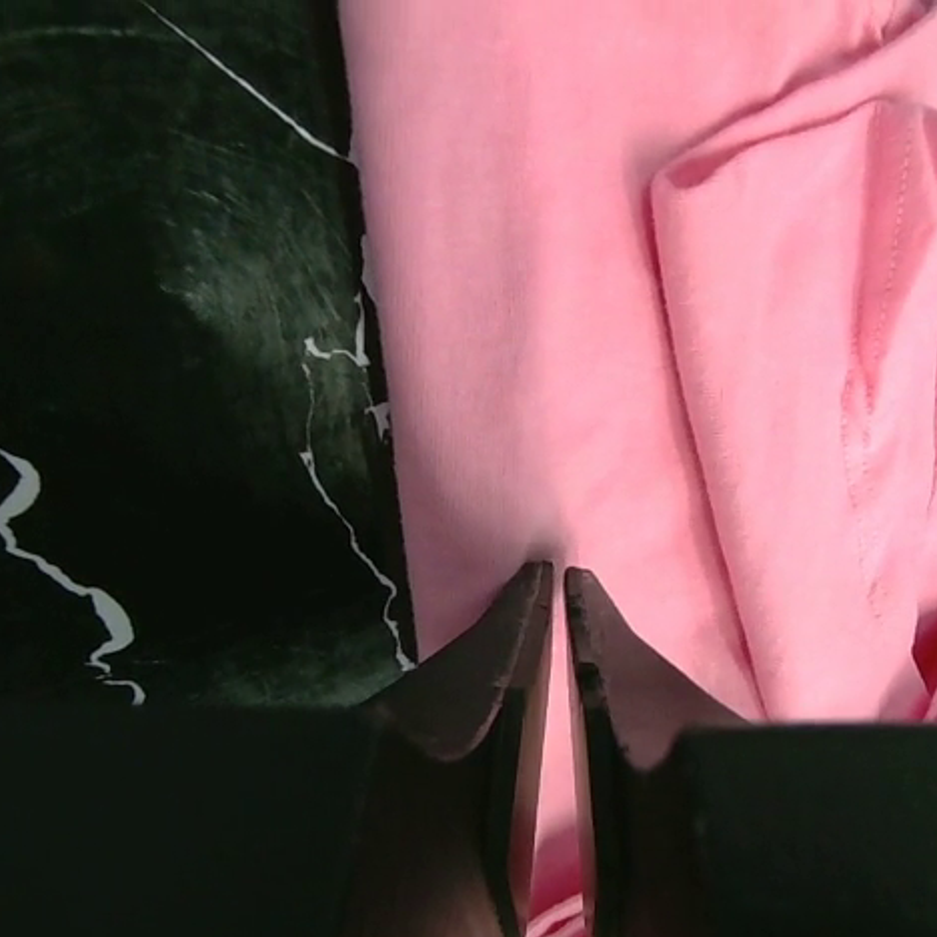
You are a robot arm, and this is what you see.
[request] Horizontally in the frame, is the hand to the right or left of the pink cloth seen at x=729, y=263?
[reply] left
[request] Assess: does a 3.4 cm forward motion of the gripper leave the fingertips short of the pink cloth seen at x=729, y=263? (Y/N)
[reply] Y
